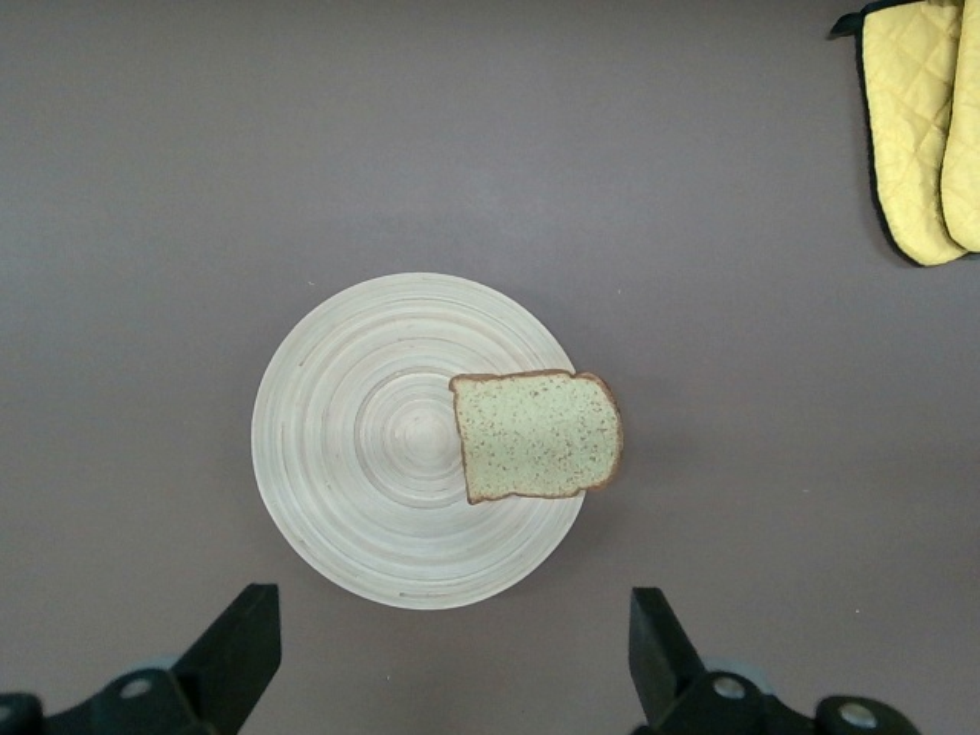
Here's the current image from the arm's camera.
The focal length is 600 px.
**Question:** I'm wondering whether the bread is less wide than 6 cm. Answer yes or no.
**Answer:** no

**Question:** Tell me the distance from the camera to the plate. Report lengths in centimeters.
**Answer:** About 54.8 cm from the camera.

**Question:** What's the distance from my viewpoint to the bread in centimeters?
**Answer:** Its depth is about 50.3 cm.

